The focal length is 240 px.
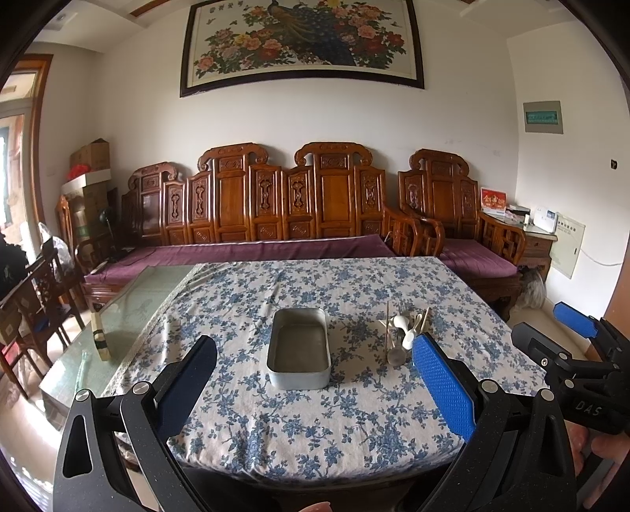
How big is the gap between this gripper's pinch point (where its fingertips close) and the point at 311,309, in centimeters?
47.1

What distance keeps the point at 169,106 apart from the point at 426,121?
6.442 feet

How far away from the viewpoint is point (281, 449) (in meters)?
0.311

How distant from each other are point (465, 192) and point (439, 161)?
31.4cm

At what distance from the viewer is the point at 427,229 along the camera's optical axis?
3.974 ft

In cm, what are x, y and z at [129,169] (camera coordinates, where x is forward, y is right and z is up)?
(148.4, -156.9, 83.3)

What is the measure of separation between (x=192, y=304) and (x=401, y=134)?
166.1 cm

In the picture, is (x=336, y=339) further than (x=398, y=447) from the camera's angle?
Yes

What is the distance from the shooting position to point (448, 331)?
0.562m

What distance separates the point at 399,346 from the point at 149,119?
2212 mm

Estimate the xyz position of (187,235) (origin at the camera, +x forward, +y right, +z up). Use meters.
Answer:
(1.597, -0.933, 0.241)

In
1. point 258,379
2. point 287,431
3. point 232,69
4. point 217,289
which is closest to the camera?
point 287,431

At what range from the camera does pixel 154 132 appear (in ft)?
4.541

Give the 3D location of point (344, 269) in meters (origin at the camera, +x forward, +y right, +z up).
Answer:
(0.915, 0.114, -0.006)

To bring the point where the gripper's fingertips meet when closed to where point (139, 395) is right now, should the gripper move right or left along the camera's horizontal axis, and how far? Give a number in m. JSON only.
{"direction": "left", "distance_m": 0.061}

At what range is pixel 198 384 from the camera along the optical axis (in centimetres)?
8.8

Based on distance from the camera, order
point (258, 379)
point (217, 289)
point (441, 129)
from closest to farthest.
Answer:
1. point (258, 379)
2. point (217, 289)
3. point (441, 129)

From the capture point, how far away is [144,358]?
46.6cm

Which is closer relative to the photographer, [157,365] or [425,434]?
[425,434]

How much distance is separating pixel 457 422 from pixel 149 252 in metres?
1.900

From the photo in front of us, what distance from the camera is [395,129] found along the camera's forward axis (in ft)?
4.769

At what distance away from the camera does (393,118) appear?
55.89 inches

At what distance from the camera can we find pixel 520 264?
44.91 inches

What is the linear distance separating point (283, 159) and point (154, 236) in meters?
1.151

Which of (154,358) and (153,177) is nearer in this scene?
(154,358)

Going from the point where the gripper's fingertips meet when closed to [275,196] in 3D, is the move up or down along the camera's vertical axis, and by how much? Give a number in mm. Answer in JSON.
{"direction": "up", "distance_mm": 513}

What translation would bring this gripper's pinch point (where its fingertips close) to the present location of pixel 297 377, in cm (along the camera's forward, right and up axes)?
(28.1, -3.1, -16.5)
